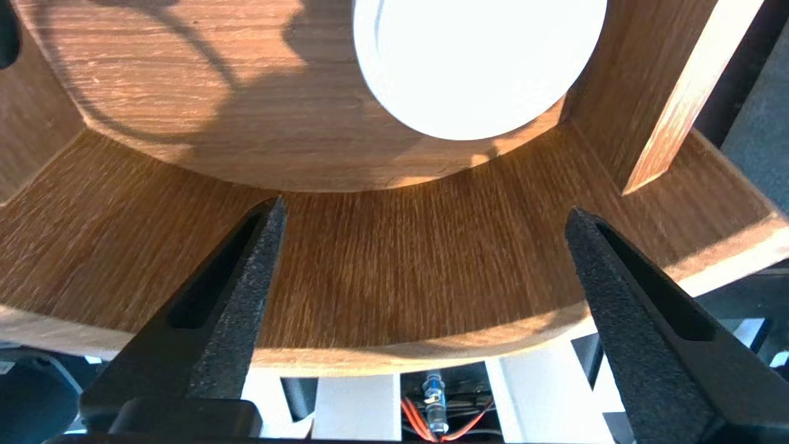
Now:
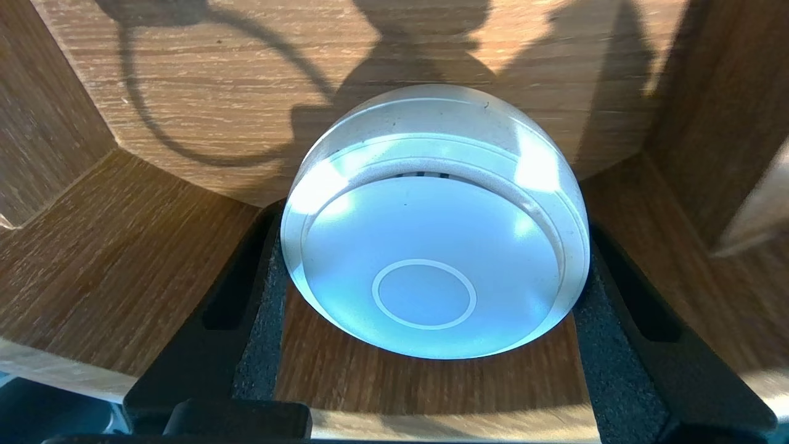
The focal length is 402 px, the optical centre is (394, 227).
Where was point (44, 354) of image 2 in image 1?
[49, 319]
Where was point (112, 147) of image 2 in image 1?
[82, 127]
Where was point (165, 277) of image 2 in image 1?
[153, 247]
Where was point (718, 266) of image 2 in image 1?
[626, 201]
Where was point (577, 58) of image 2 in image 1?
hidden
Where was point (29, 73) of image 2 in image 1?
out of view
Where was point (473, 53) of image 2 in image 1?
hidden
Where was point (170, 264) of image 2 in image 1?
[156, 236]
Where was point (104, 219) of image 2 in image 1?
[85, 195]
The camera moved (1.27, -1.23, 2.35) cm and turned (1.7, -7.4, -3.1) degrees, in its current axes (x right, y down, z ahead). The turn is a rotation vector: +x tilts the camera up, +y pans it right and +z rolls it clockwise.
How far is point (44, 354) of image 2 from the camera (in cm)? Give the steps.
Same point in image 1: (49, 319)
Lens distortion: small
With the camera's turn undone = (49, 319) rotated by (-1.7, 7.4, 3.1) degrees = (125, 307)
Parallax in x = 125 - 44 = 81 px
Pixels from centre = 125 - 394 = -269 px
Depth = (focal length * move right - pixels from centre * move ahead) / parallax = (402 * 1.27 - (-269) * 2.35) / 81 = (510.54 - (-632.15)) / 81 = 1142.69 / 81 = 14.1 cm
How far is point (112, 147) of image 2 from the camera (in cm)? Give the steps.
Same point in image 1: (82, 127)
Lens distortion: small
With the camera's turn undone = (82, 127) rotated by (-1.7, 7.4, 3.1) degrees = (165, 133)
Parallax in x = 165 - 112 = 53 px
Pixels from centre = 165 - 394 = -229 px
Depth = (focal length * move right - pixels from centre * move ahead) / parallax = (402 * 1.27 - (-229) * 2.35) / 53 = (510.54 - (-538.15)) / 53 = 1048.69 / 53 = 19.8 cm
